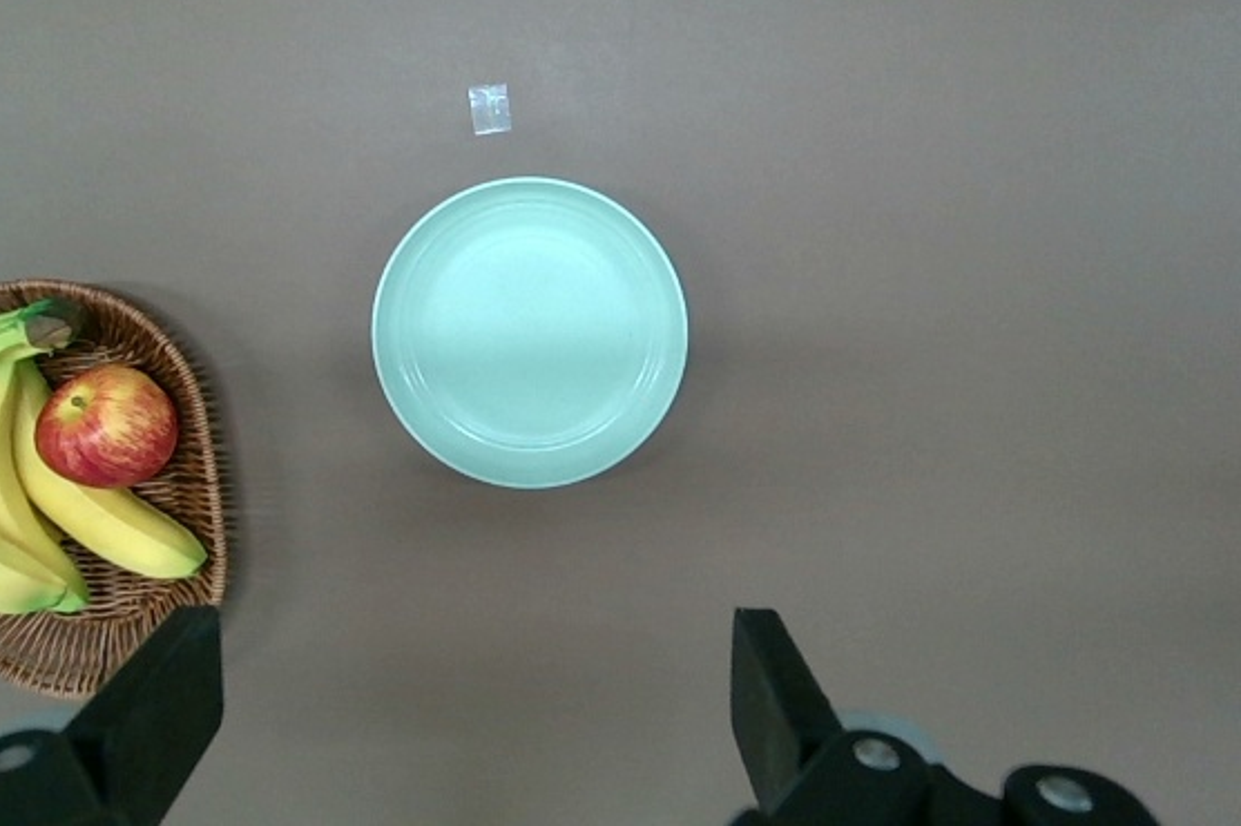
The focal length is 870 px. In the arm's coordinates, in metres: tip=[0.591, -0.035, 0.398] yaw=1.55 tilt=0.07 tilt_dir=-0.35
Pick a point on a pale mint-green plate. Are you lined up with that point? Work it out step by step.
Pale mint-green plate: pixel (530, 306)
Where the gripper would land: (531, 300)
Offset right in the picture ≈ -0.001 m
Offset up in the picture ≈ -0.004 m
Picture right, in the arm's axes = (cos(yaw), sin(yaw)) = (cos(1.55), sin(1.55)) = (0.021, 1.000)
Picture up, in the arm's axes = (-sin(yaw), cos(yaw)) = (-1.000, 0.021)
Move = offset right · picture right + offset up · picture up = -0.001 · (0.021, 1.000) + (-0.004) · (-1.000, 0.021) = (0.004, -0.001) m
New position = tip + move = (0.591, -0.035) + (0.004, -0.001) = (0.595, -0.036) m
Distance to move = √(0.004² + (-0.001)²) = 0.004 m
Lined up (within 0.02 m)? 0.004 < 0.02, so yes
